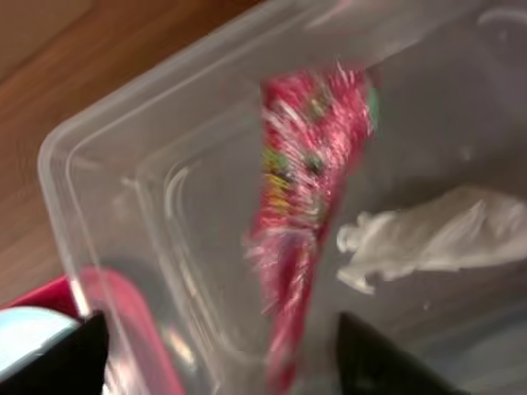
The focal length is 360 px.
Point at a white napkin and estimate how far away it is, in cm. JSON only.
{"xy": [445, 235], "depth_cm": 19.9}
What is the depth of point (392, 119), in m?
0.238
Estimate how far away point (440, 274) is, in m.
0.223
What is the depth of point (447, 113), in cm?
23.1
